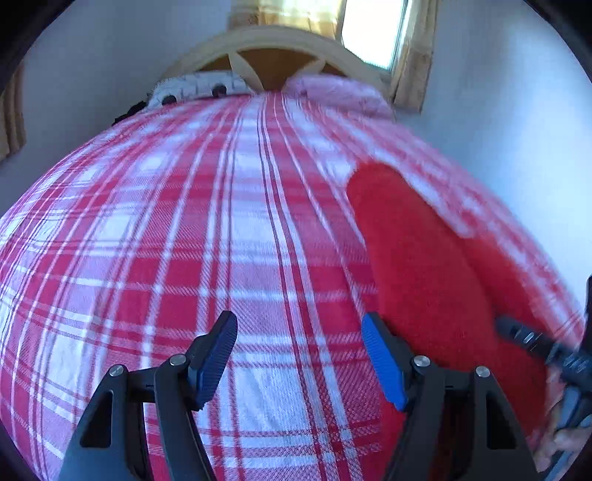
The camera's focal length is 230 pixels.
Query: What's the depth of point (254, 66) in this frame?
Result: About 113.1 centimeters.
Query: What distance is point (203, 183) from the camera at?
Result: About 27.5 centimeters.
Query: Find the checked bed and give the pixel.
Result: (184, 229)
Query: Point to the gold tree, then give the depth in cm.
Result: Gold tree not visible.
